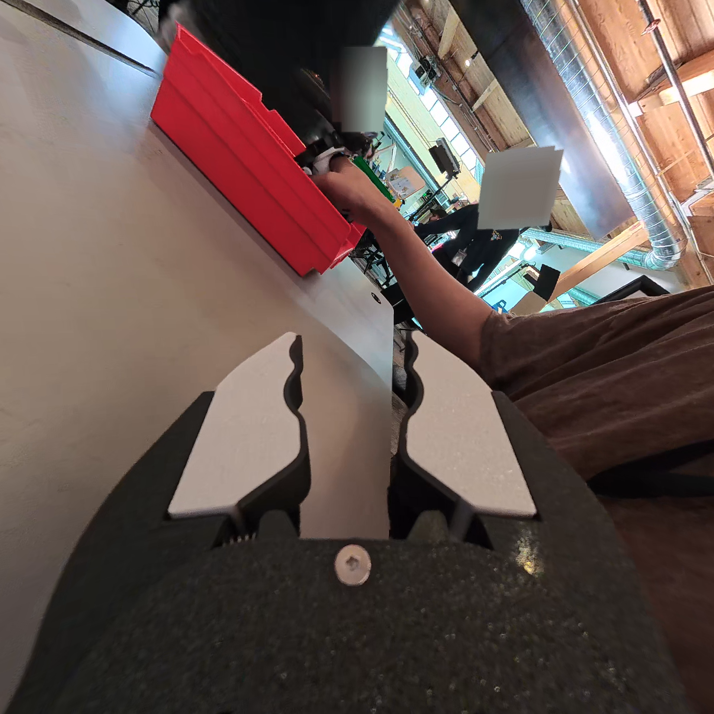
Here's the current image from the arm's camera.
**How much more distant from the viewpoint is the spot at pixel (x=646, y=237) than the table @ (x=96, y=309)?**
approx. 3336 millimetres

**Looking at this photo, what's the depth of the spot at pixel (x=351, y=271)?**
approx. 687 millimetres

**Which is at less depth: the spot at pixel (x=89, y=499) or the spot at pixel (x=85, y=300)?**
the spot at pixel (x=89, y=499)

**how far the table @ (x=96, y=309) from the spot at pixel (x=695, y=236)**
approx. 5449 millimetres

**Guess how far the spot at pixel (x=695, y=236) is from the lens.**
approx. 3491 millimetres

